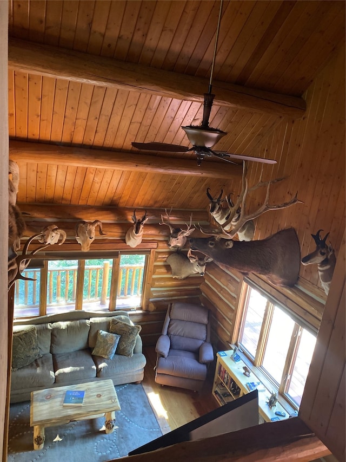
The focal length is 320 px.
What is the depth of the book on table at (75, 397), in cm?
471.1
